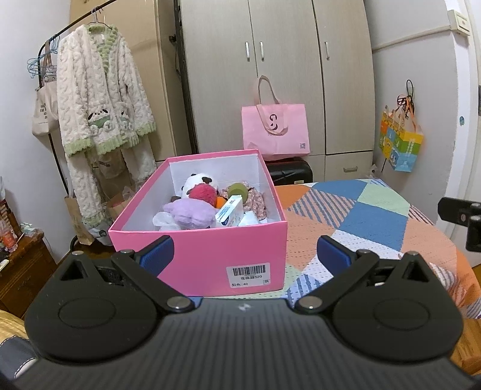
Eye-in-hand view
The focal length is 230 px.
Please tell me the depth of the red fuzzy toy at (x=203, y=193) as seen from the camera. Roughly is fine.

39 cm

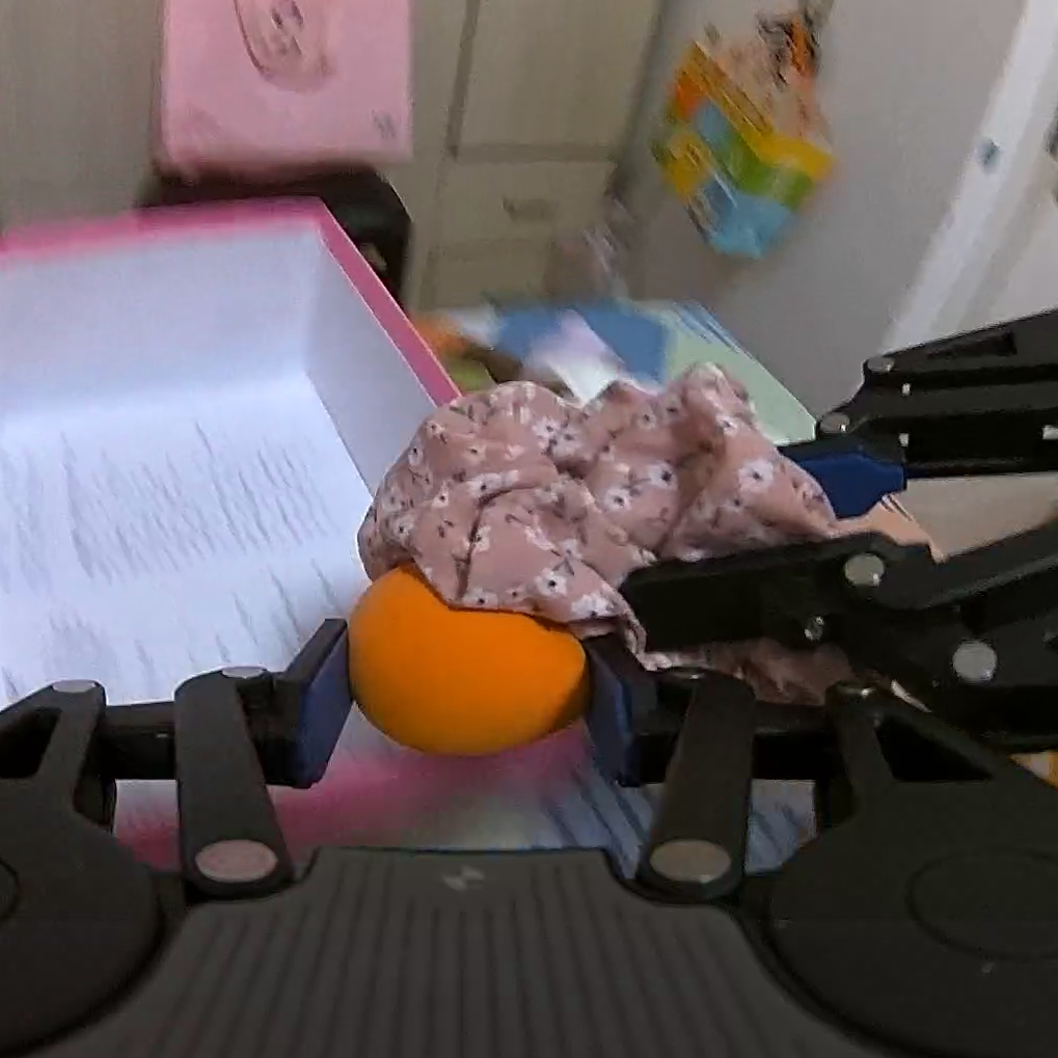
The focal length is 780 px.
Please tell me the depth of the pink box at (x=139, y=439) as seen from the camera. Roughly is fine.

39 cm

